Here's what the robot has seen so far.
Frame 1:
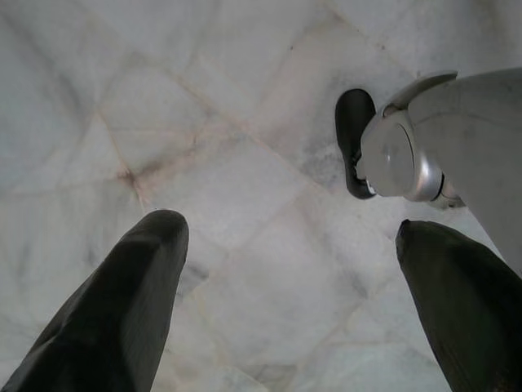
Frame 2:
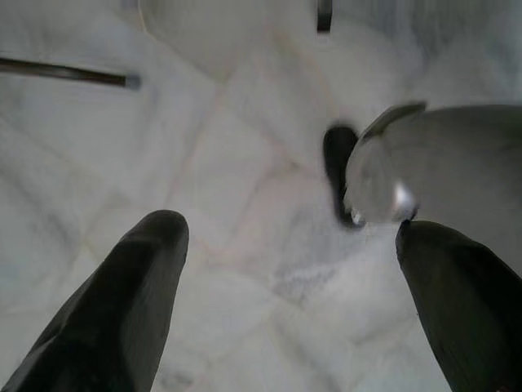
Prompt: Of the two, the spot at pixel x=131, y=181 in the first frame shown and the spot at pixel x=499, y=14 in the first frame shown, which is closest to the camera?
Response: spot at pixel x=499, y=14 in the first frame shown

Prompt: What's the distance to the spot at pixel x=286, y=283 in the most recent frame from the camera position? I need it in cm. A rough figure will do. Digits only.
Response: 67

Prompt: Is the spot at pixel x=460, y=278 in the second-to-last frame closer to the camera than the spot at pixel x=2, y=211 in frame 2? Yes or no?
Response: Yes

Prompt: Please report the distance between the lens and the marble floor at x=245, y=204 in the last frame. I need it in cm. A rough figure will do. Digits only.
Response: 64

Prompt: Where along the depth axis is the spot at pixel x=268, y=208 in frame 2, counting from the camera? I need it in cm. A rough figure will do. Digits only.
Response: 64

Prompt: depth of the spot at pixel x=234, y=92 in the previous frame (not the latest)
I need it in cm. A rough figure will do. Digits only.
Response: 60

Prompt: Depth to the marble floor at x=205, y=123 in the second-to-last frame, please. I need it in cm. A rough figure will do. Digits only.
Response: 62

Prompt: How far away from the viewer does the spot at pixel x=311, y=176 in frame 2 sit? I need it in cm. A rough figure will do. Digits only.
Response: 62

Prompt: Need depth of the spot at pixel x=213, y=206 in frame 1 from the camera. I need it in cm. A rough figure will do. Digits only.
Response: 66

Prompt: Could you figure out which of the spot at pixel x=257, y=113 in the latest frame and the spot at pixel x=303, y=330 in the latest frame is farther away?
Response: spot at pixel x=303, y=330 in the latest frame

